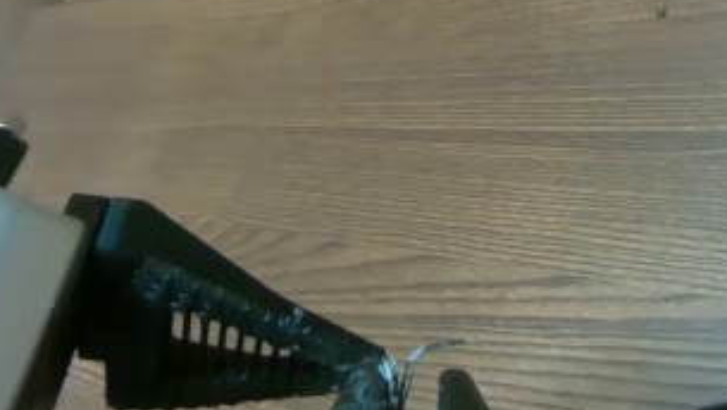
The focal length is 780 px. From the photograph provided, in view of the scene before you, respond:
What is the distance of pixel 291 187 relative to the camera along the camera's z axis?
623 mm

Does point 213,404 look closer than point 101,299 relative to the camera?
No

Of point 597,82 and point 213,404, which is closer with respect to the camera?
point 213,404

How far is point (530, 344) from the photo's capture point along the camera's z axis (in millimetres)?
453

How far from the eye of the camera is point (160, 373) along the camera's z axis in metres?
0.214

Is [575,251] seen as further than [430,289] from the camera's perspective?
No

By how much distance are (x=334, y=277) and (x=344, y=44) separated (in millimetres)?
210

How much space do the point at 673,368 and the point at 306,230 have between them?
0.290m

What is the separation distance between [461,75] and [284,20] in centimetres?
22.6

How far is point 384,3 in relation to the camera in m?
0.645

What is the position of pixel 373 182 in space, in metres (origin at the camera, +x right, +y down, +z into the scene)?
(0.008, -0.017, 0.575)

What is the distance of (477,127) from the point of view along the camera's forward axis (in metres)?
0.537

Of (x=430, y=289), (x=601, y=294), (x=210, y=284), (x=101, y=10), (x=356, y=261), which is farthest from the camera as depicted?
(x=101, y=10)

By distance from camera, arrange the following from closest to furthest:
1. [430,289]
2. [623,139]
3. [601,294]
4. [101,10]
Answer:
[601,294] → [623,139] → [430,289] → [101,10]

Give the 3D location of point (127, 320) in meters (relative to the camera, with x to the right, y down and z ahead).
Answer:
(-0.057, 0.028, 0.199)

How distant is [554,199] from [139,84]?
50.6cm

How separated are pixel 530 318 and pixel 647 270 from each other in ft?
0.243

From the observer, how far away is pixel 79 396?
2.216ft

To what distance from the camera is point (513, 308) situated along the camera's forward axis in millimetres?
468

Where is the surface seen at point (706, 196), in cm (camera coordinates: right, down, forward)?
(19.3, -0.4, 42.2)

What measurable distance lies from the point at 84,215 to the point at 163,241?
0.019 metres

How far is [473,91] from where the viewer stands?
55.1cm

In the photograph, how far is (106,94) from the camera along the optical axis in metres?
0.854
